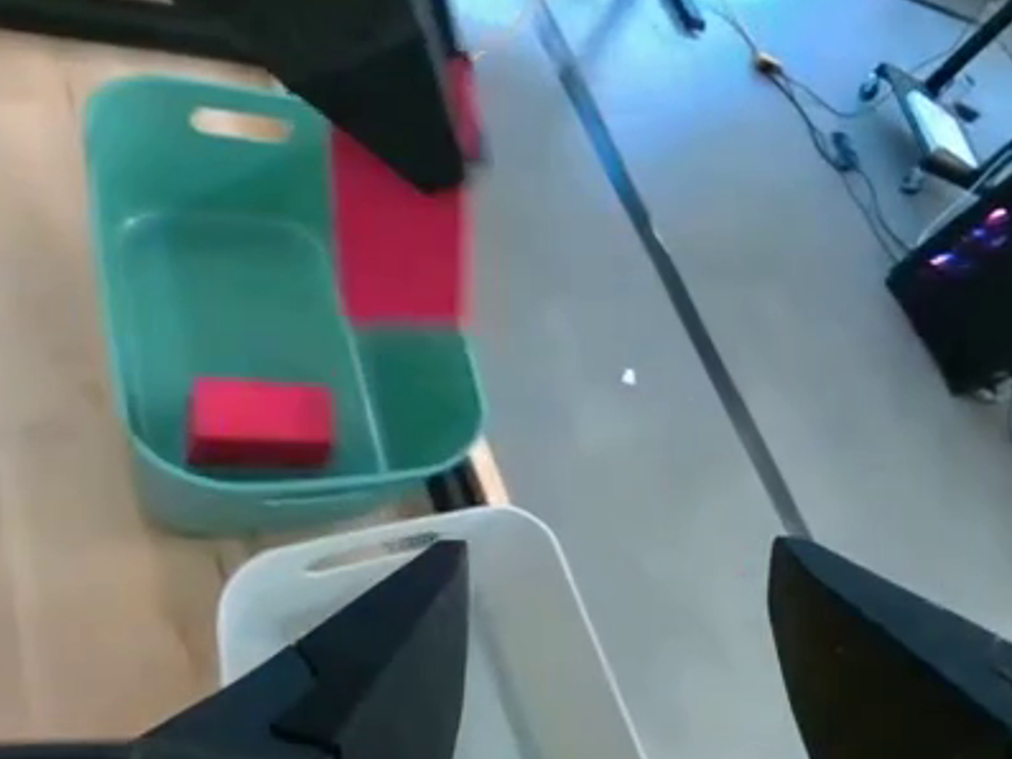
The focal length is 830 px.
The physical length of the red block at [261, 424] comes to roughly 0.059m.
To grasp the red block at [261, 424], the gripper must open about 0.037m.
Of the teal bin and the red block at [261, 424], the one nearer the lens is the red block.
